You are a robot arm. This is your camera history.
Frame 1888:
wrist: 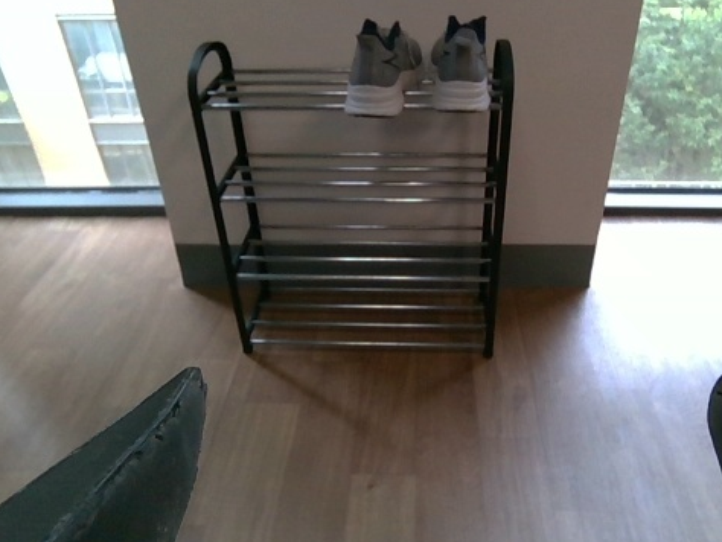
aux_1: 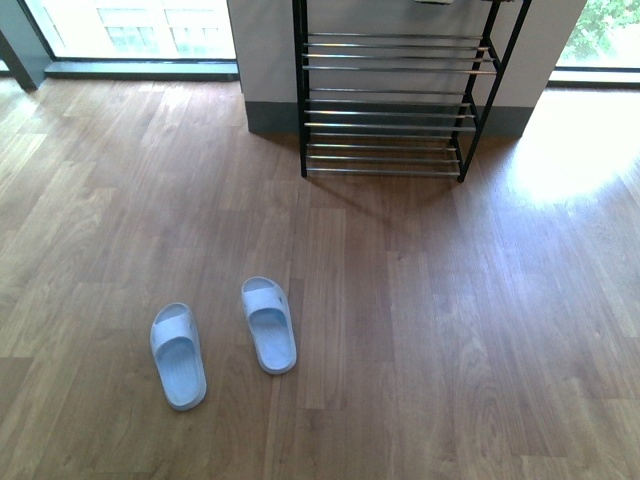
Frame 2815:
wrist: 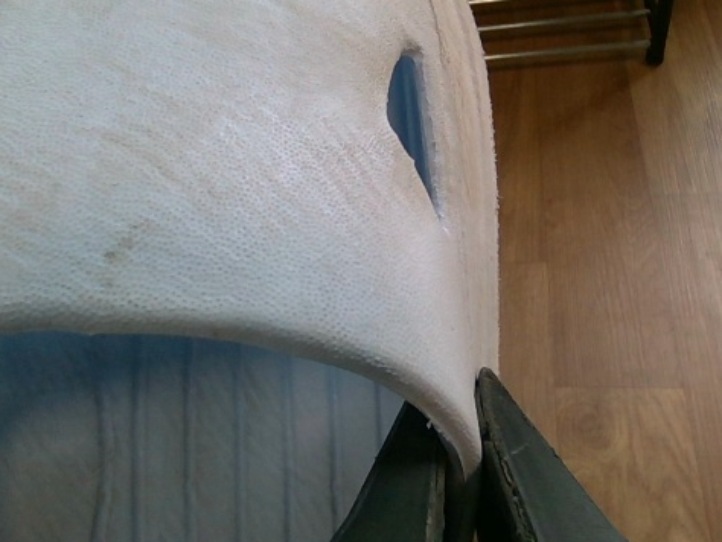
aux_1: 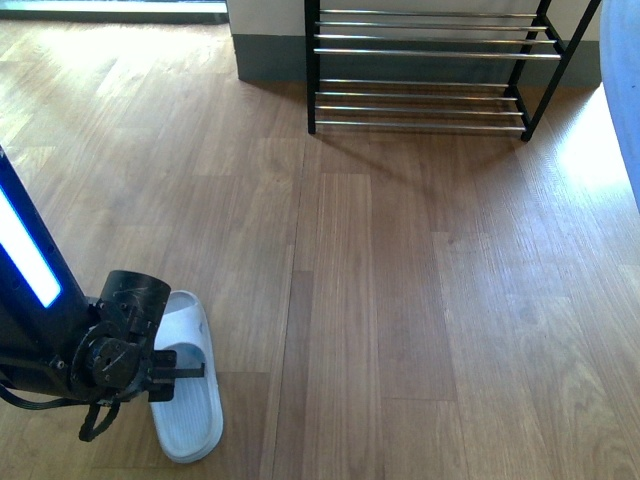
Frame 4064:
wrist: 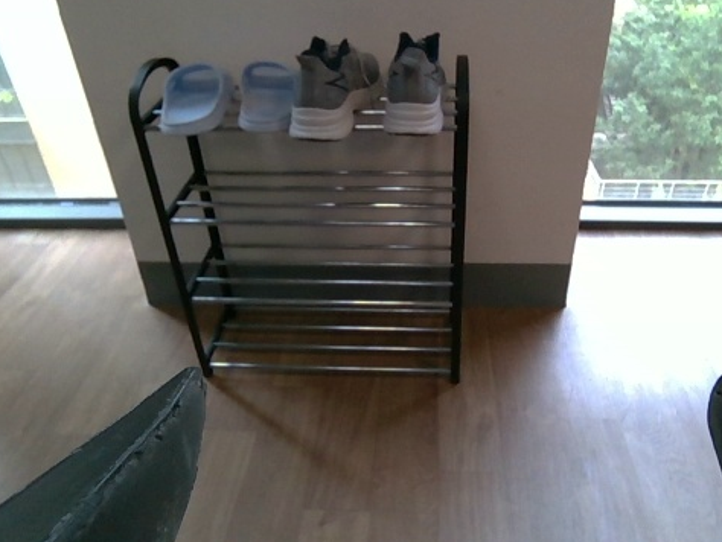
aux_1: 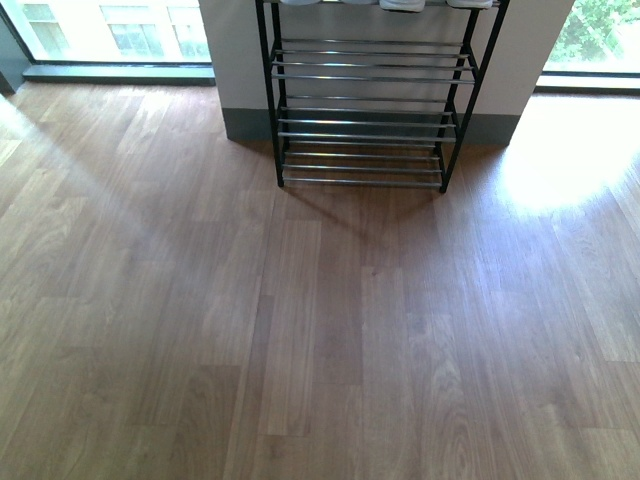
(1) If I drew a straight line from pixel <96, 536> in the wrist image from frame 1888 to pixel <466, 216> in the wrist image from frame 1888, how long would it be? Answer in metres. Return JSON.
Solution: {"estimate_m": 1.26}
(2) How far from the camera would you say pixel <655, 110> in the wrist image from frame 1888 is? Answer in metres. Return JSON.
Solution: {"estimate_m": 1.52}
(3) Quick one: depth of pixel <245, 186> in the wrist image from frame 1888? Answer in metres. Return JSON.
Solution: {"estimate_m": 1.24}
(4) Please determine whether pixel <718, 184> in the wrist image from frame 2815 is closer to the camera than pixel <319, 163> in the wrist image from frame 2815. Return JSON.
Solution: {"estimate": false}
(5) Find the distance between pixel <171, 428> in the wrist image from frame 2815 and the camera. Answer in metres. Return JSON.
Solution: {"estimate_m": 0.14}
